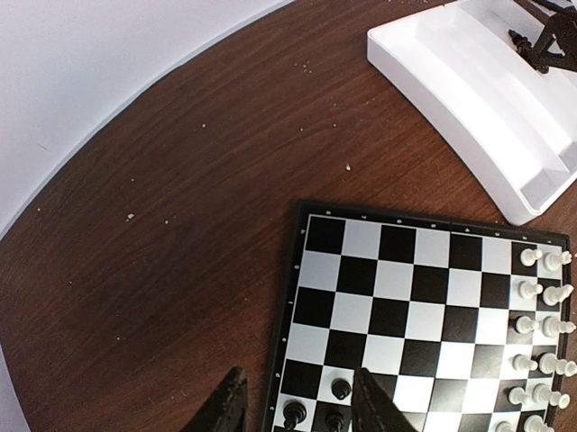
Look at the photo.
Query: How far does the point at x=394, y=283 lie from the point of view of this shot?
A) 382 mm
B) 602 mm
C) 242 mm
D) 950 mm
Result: C
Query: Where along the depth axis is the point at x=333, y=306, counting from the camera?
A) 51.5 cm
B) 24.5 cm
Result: B
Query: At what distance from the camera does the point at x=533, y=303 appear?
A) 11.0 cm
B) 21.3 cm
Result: B
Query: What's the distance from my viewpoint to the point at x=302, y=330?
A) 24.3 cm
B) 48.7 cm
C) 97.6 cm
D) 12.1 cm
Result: A
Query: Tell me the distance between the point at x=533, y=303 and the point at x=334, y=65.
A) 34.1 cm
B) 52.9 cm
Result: A
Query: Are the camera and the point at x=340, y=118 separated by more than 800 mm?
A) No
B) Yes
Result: A
